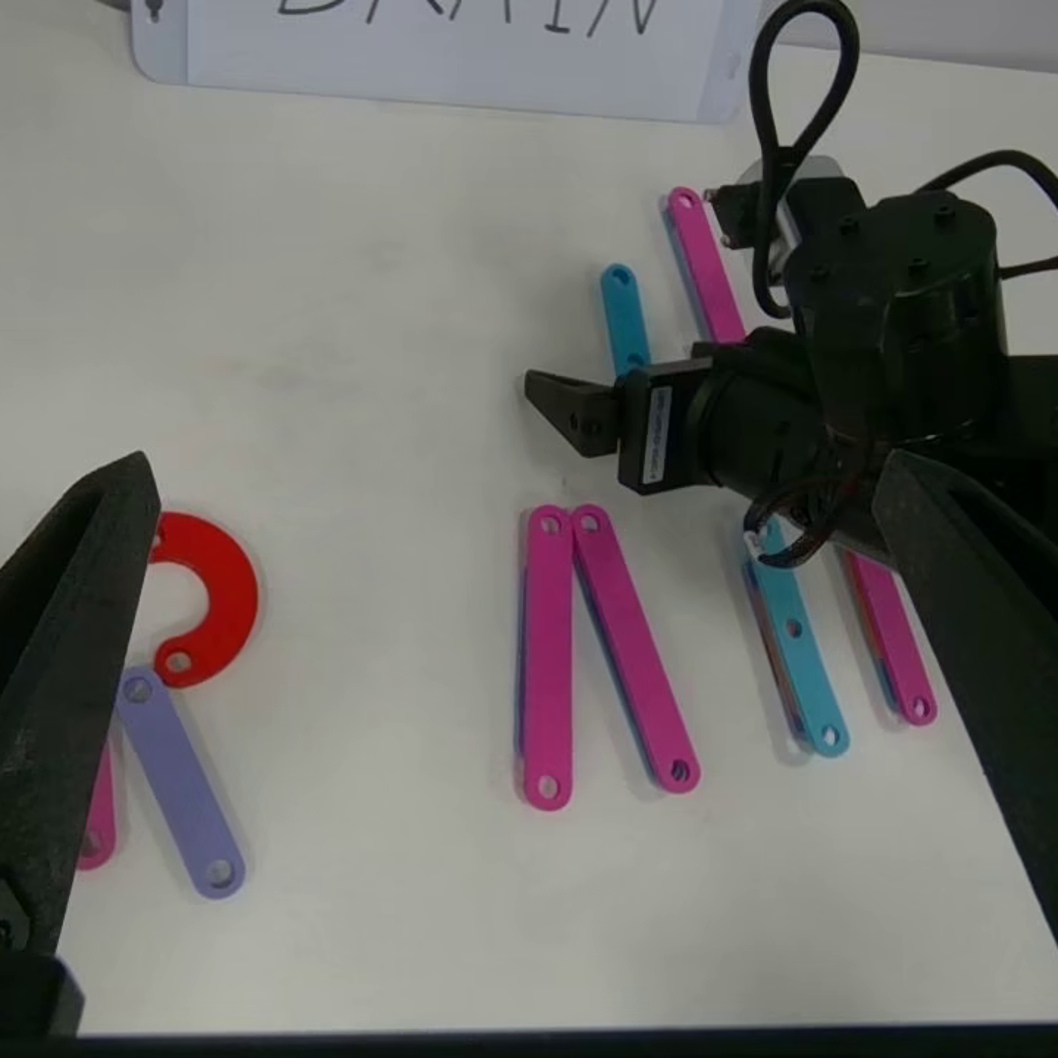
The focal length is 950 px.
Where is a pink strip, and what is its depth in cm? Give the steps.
Pixel: (595, 538)
Opposite edges: (583, 505), (682, 791)
Size in the image = sqrt((682 - 583)**2 + (791 - 505)**2) = 303 px
True size ~ 13.0 cm
Depth = focal length * true size / size in the image = 950 * 13.0 / 303 = 40.8 cm
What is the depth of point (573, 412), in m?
0.404
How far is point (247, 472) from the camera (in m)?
0.392
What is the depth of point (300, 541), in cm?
38.8
